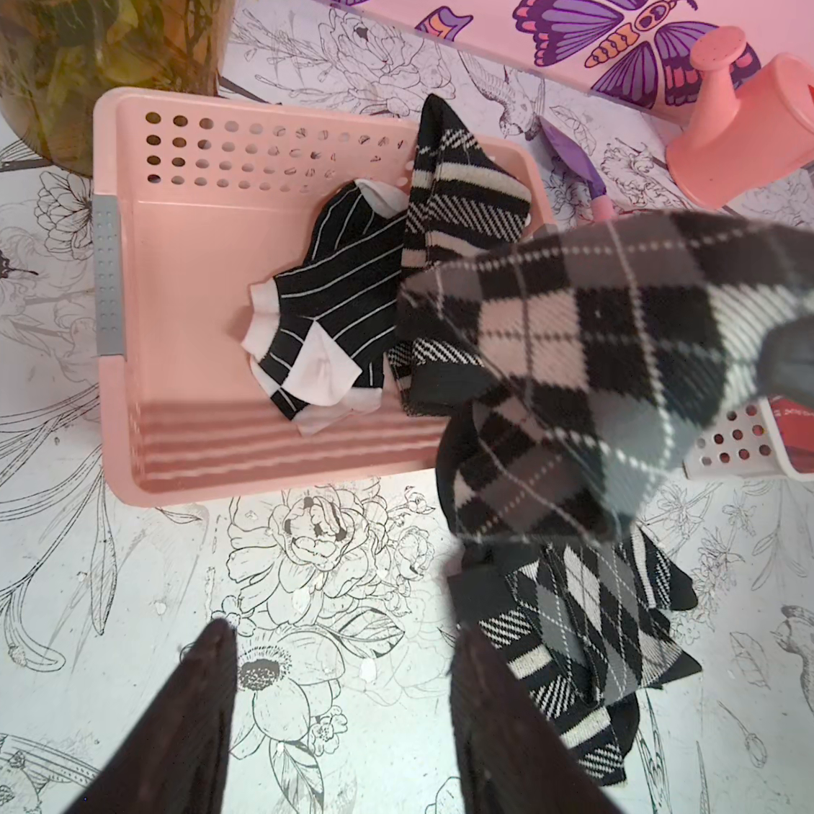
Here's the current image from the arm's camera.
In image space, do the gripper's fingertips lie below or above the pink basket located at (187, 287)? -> The gripper's fingertips appear below the pink basket located at (187, 287) in the image.
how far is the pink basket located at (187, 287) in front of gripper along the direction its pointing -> 251 millimetres from the fingertips.
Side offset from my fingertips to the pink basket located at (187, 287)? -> It comes to 106 millimetres left.
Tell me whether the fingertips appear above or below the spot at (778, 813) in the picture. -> The fingertips appear above the spot at (778, 813) in the picture.
